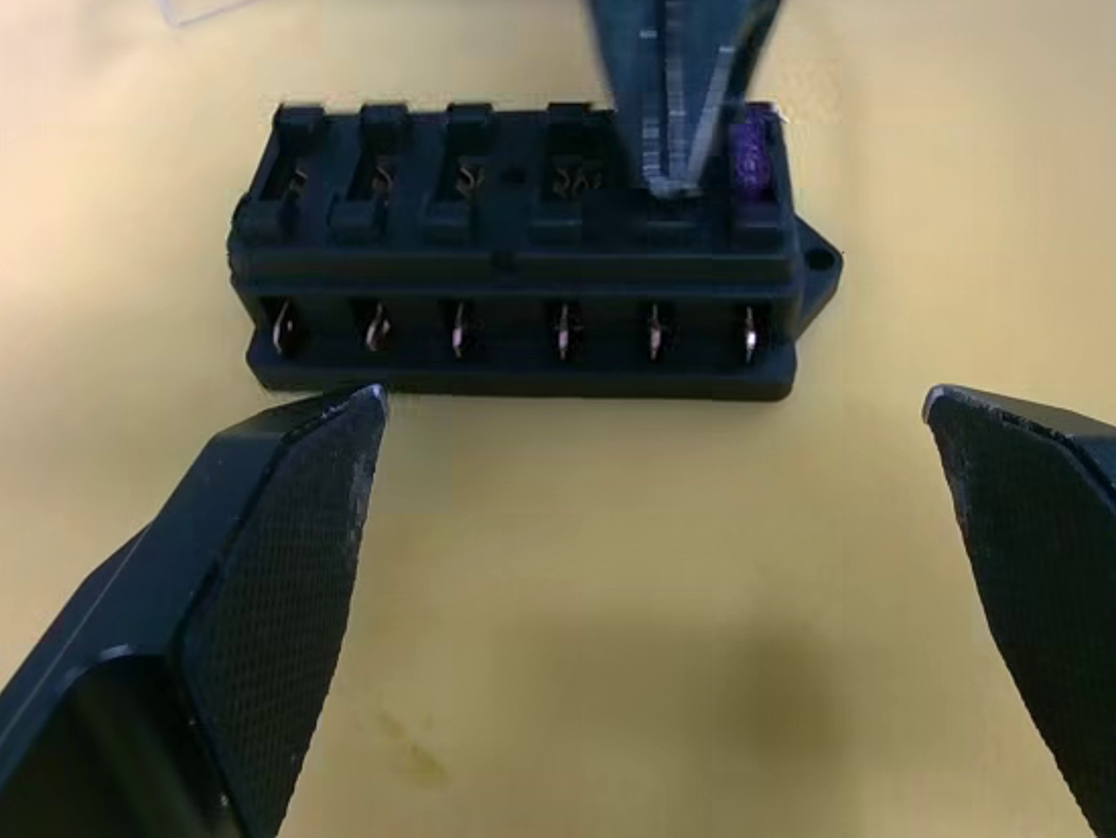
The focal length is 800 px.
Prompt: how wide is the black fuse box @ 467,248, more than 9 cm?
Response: no

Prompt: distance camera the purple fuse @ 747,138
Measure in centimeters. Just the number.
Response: 12.4

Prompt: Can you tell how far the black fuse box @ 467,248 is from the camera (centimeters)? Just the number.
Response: 12.1

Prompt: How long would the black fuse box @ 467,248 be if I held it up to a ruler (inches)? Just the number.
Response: 4.0

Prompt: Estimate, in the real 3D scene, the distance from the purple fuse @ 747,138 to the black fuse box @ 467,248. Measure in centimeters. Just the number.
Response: 4.6

